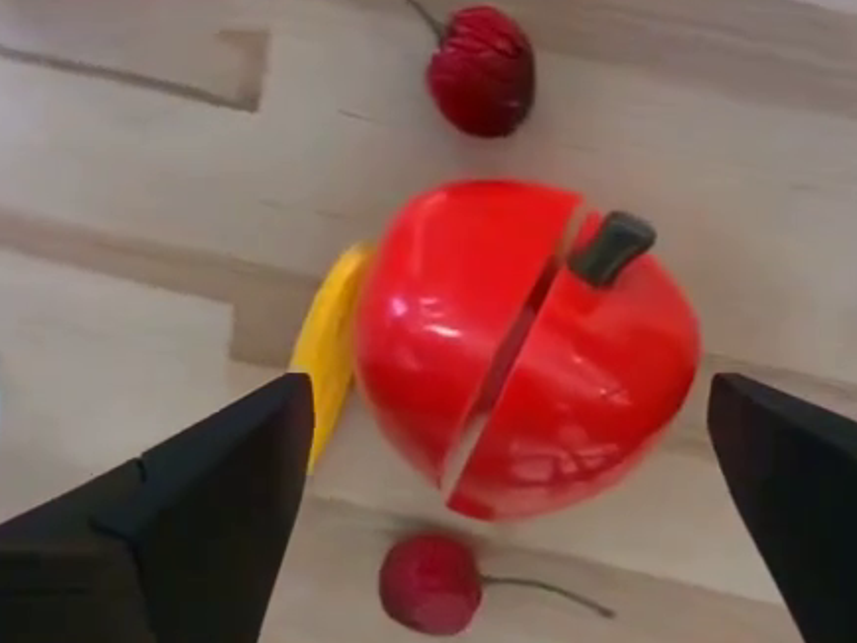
| measured fingertip distance to the red apple at pixel <520, 342> | 1.7 centimetres. |
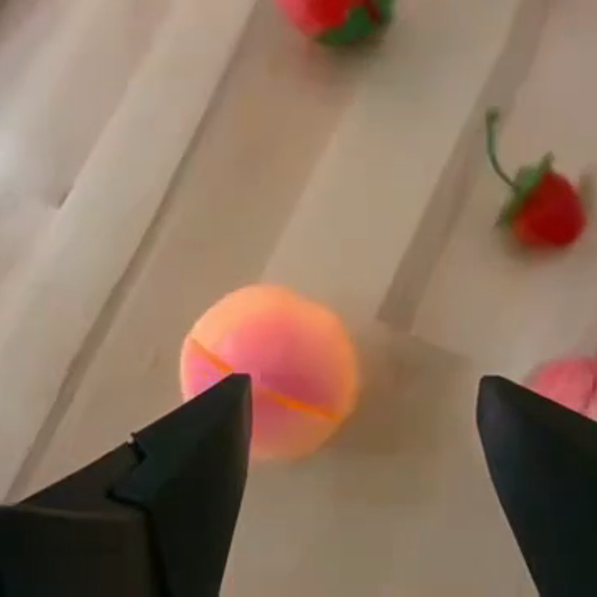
| measured fingertip distance to the peach-coloured fruit at pixel <272, 368> | 4.7 centimetres. |
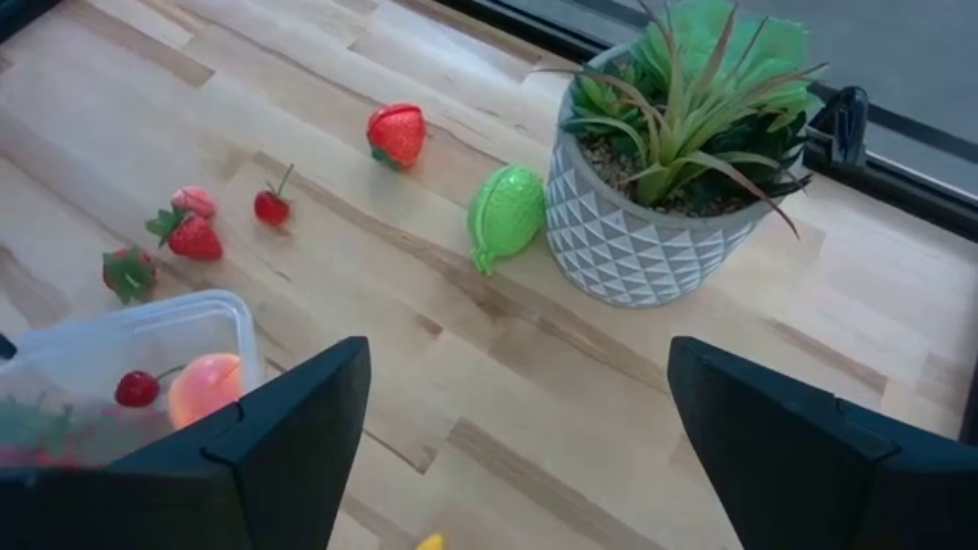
| measured fingertip distance to the box at pixel <92, 379> | 35.1 centimetres. |
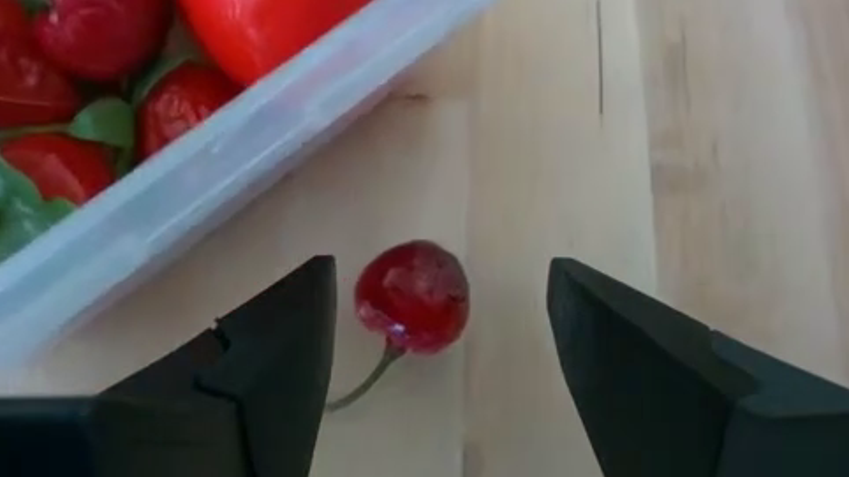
| measured fingertip distance to the loose cherry at pixel <414, 296> | 0.8 centimetres. |
